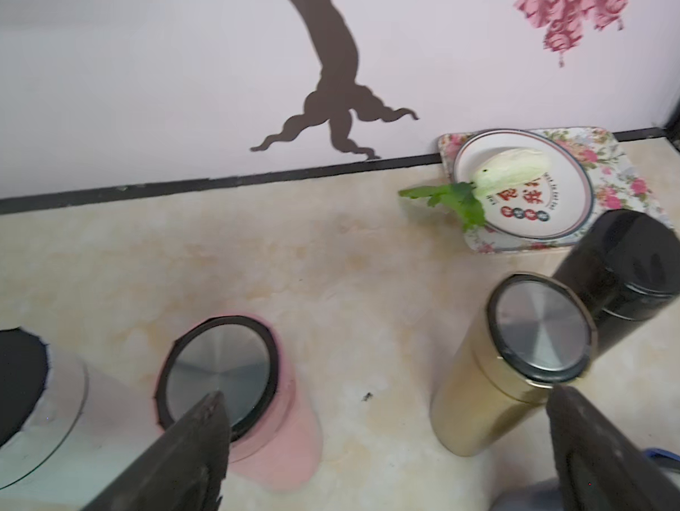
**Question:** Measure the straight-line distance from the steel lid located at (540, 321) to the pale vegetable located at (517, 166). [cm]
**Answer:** about 34.4 centimetres

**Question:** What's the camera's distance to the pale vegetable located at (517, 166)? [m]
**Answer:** about 0.521 metres

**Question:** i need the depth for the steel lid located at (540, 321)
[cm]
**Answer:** about 20.9 centimetres

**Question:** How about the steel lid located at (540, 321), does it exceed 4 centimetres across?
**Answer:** yes

